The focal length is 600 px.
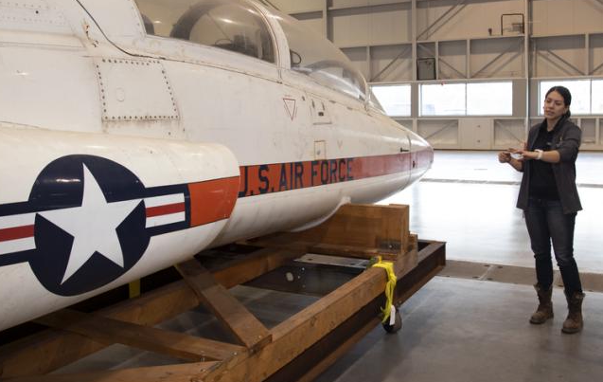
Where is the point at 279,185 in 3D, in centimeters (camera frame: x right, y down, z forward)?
(-13, -4, 362)

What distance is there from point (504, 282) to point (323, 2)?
19207 mm

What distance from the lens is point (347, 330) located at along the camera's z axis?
3396mm

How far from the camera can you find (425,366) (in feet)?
11.7

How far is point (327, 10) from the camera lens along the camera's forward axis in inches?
896

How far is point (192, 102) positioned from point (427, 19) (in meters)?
20.3

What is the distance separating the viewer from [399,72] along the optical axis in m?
22.8

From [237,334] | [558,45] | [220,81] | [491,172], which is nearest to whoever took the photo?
[237,334]

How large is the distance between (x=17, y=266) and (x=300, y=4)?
22.8m

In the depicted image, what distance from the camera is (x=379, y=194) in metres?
5.23

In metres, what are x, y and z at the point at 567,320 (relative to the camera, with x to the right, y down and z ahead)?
(1.84, 0.89, 4.14)

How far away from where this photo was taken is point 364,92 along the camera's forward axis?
5.32m

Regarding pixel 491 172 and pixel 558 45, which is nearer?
pixel 491 172

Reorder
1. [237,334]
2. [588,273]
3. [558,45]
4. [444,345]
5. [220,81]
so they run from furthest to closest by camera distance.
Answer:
[558,45] > [588,273] > [444,345] > [220,81] > [237,334]

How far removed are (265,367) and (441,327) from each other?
200 centimetres

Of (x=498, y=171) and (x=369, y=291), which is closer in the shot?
(x=369, y=291)

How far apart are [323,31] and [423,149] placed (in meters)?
18.1

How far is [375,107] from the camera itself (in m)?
5.52

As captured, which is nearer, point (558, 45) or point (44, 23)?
point (44, 23)

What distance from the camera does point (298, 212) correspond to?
12.9ft

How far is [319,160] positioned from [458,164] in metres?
13.5

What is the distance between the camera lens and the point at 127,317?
3184mm

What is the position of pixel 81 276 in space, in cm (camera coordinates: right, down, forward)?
(-76, 29, 208)
